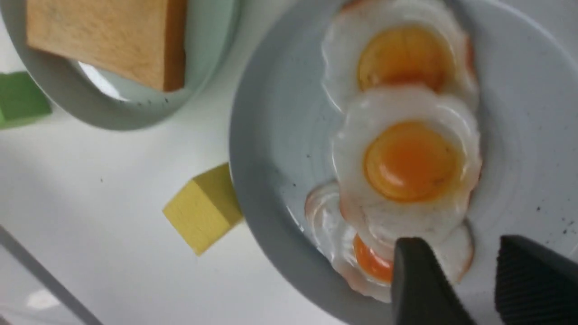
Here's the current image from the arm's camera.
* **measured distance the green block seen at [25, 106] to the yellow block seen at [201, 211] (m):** 0.171
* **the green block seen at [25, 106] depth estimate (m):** 0.295
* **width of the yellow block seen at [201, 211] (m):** 0.042
